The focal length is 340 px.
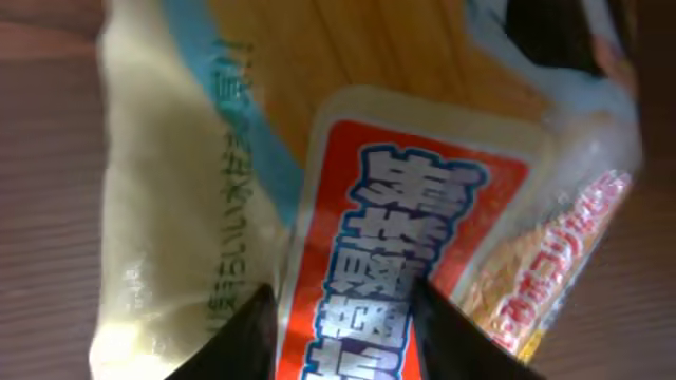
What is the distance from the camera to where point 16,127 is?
0.101m

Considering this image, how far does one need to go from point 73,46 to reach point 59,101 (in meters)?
0.017

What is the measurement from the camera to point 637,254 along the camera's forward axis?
5.59 inches

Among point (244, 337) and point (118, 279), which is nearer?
point (244, 337)

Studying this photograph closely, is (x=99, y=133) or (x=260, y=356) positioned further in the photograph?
(x=99, y=133)

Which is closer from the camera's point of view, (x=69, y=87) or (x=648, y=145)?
(x=69, y=87)

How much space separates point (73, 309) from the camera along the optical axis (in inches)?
4.49

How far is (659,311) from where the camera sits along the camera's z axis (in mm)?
150

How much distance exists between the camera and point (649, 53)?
0.124 m

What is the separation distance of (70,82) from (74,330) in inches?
3.23

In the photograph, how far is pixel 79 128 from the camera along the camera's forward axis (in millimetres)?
103

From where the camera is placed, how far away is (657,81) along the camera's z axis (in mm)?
127

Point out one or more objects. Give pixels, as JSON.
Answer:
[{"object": "red label", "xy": [424, 211]}]

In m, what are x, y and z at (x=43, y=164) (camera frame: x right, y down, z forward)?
(-0.089, -0.007, 0.104)

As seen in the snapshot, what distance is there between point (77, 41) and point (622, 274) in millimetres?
216

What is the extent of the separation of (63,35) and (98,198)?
0.049 m

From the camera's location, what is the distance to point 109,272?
4.37 inches

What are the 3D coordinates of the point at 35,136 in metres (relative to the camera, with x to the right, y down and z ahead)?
(-0.090, -0.016, 0.102)
